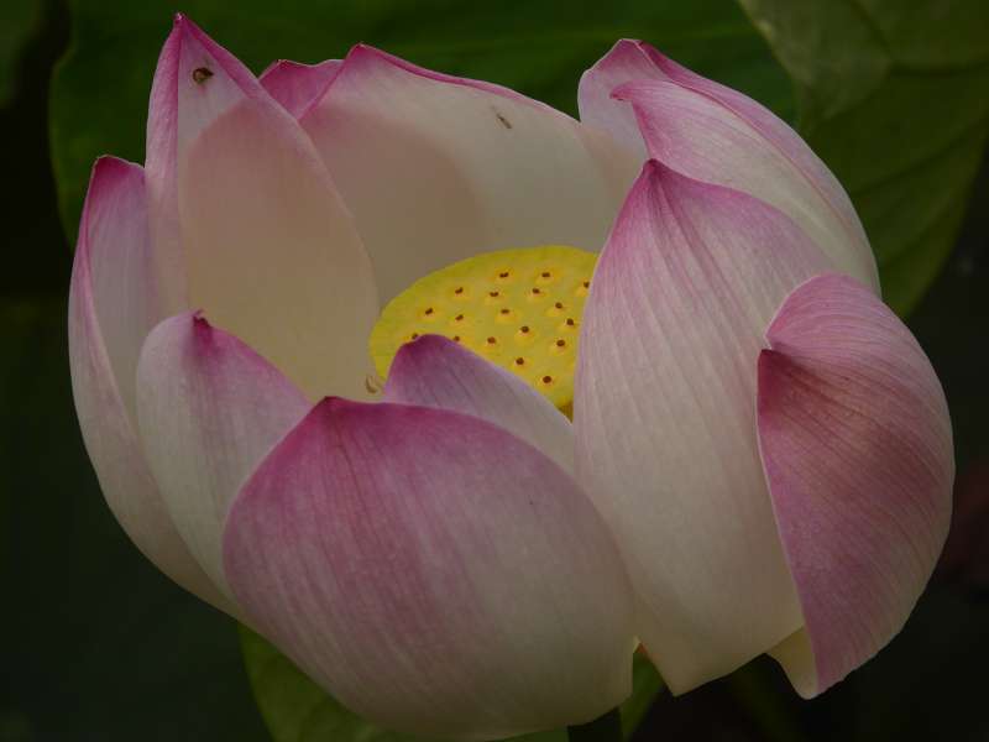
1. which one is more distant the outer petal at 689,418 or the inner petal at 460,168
Farther: the inner petal
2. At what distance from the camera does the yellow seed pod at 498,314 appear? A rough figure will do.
The camera is 40 cm from the yellow seed pod at 498,314.
